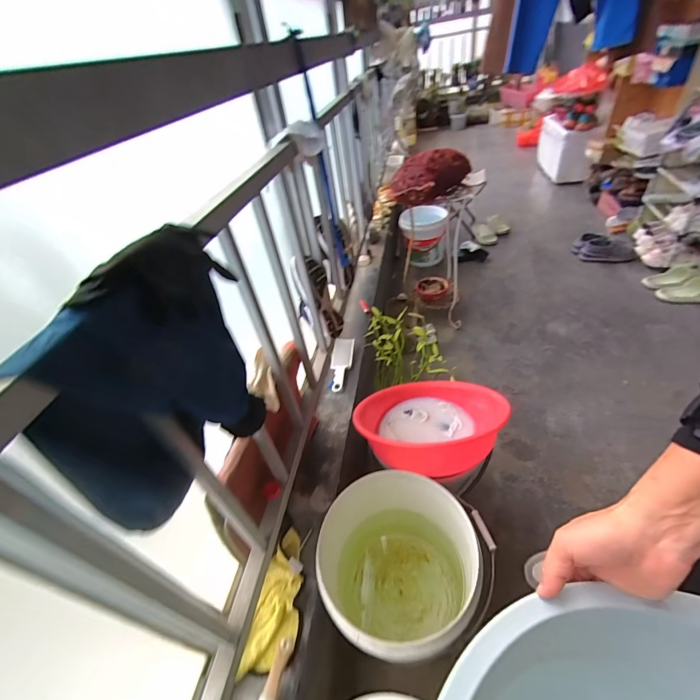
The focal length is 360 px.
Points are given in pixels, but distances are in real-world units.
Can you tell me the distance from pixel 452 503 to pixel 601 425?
752 millimetres

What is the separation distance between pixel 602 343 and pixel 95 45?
1696mm

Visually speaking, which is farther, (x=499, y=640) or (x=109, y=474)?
(x=109, y=474)

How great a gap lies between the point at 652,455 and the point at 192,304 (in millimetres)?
1300

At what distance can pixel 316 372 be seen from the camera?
3.008 ft

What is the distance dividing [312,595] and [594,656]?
1.536 feet

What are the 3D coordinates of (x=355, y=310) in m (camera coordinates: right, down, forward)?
(0.021, -0.148, 1.326)

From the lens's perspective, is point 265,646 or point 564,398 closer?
point 265,646

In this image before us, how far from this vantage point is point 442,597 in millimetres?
835

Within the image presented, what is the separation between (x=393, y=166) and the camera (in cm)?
217.9

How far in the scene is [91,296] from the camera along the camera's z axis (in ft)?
0.966

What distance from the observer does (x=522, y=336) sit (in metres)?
1.503

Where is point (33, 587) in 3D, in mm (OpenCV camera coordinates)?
(-294, 221, 331)

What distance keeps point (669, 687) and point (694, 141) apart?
6.504 ft

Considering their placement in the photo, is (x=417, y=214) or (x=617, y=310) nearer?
(x=617, y=310)

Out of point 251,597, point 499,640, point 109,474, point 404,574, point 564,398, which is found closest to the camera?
point 499,640

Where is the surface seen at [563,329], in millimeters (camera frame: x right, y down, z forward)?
(905, -85, 1504)

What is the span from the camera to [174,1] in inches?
21.49

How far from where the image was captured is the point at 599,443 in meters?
1.099

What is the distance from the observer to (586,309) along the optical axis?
1583 millimetres

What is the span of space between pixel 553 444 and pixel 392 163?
182.0 cm

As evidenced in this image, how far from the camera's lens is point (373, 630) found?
2.649ft

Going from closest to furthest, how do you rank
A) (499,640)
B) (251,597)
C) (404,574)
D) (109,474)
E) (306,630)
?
(499,640)
(109,474)
(251,597)
(306,630)
(404,574)
